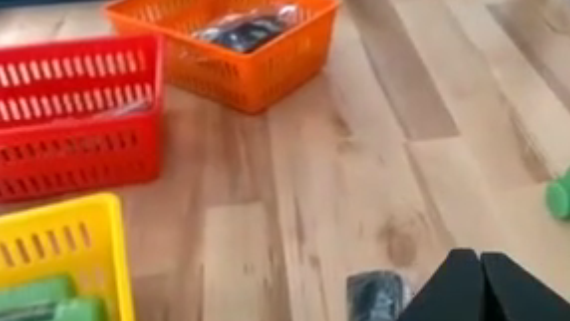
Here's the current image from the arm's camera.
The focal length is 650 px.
Report the depth value at the surface at (361, 276). [centimetres] Just the number.
Answer: 35.6
Compute the depth of the surface at (563, 120) in camera coordinates. [centimetres] Just the number.
Answer: 46.0
Between the surface at (148, 146) and the surface at (74, 260), which is at greater depth?
Answer: surface at (148, 146)
Along the viewing direction, how far away is the surface at (463, 286) in centimetres? Just the number.
Answer: 8.7
How far into the scene is the surface at (371, 202), counting from the camera in centimetres? Just the number.
Answer: 41.1
Let me know whether the surface at (383, 188) is farther from the camera than 90 centimetres. (yes/no)
Answer: no
How far is the surface at (74, 260) away from the surface at (383, 188) in centimetres? Just the number.
Answer: 18.5
How far are the surface at (463, 286) and the surface at (148, 146) from each other in centimetres? Just the number.
Answer: 36.5
